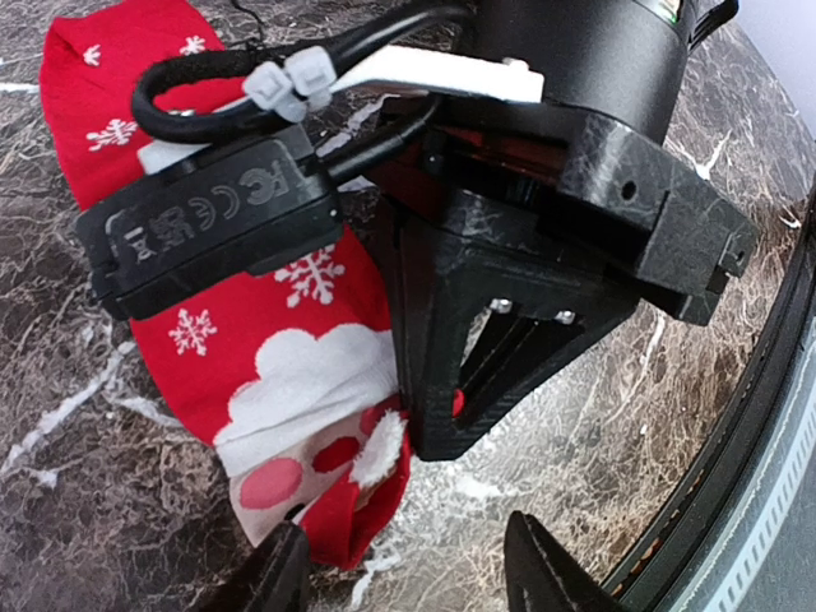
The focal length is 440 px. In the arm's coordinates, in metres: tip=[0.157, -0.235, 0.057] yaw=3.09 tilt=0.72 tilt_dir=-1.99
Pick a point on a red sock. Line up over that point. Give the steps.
Red sock: at (270, 364)
Going straight down, the gripper lands at: (373, 509)
Error right in the image ≈ -0.030 m
Error up in the image ≈ 0.044 m
Image right, in the arm's axes = (cos(yaw), sin(yaw)) = (cos(3.09), sin(3.09)) = (-0.999, 0.052)
Image up, in the arm's axes = (-sin(yaw), cos(yaw)) = (-0.052, -0.999)
Move = error right * image right + error up * image up = -0.030 * (-0.999, 0.052) + 0.044 * (-0.052, -0.999) = (0.028, -0.046) m
Target = tip + move = (0.157, -0.235) + (0.028, -0.046) = (0.185, -0.281) m
Length of the move = sqrt(0.028^2 + (-0.046)^2) = 0.054 m
Lined up already (within 0.02 m)? 0.054 >= 0.02, so no
